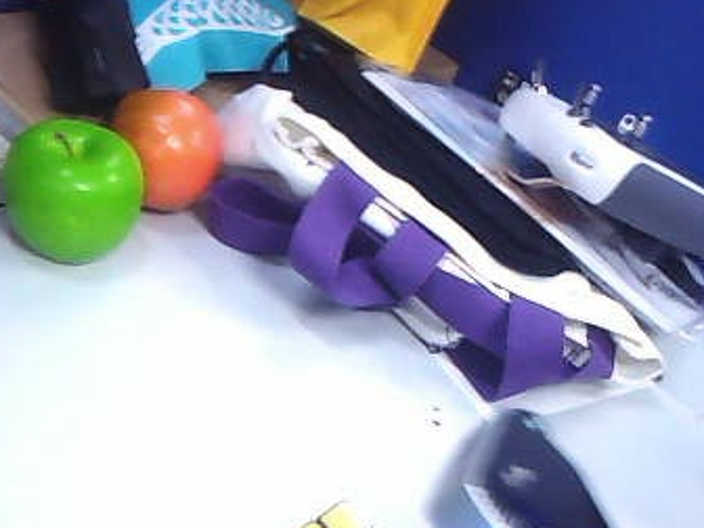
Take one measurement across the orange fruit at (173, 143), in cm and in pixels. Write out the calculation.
Physical size: about 7.3 cm
Opposite edges: (152, 89), (196, 200)
Apparent size = sqrt((196 - 152)^2 + (200 - 89)^2) = 119 px
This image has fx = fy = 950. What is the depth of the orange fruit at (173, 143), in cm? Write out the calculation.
Distance from the camera = focal length * physical size / apparent size = 950 * 7.3 / 119 = 58.3 cm
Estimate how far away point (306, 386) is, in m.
0.544
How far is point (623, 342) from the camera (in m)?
0.591
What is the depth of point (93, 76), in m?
0.612
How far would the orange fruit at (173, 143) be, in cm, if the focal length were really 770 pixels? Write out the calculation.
Distance from the camera = focal length * physical size / apparent size = 770 * 7.3 / 119 = 47.2 cm
